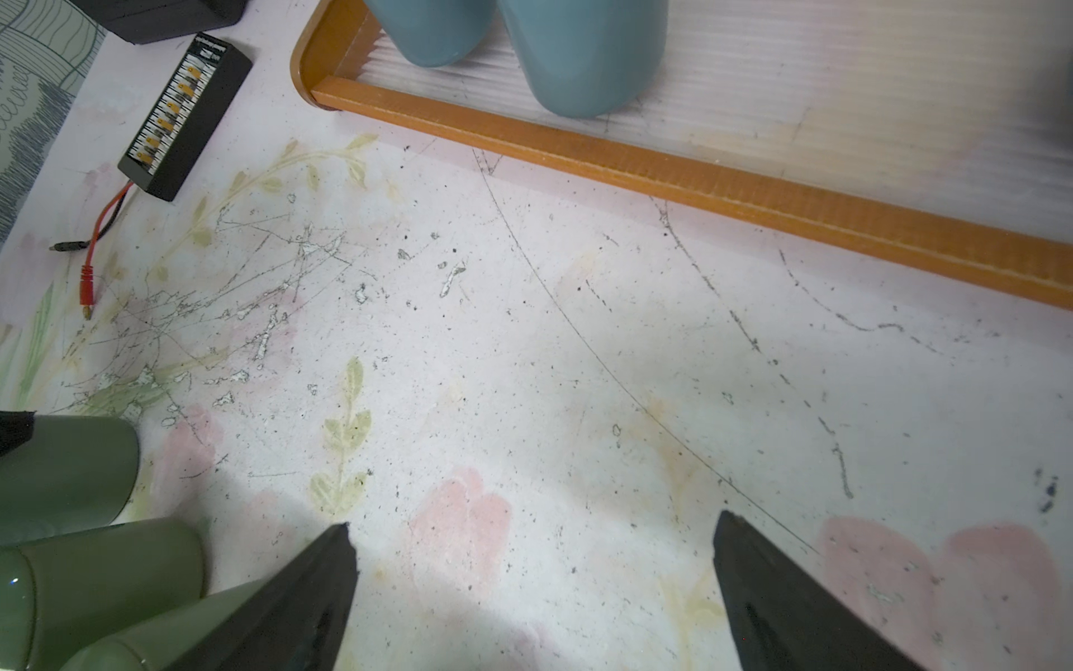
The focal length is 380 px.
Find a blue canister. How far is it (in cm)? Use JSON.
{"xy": [587, 45], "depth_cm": 15.8}
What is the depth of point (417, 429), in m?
0.213
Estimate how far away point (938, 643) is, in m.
0.131
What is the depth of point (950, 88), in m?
0.164
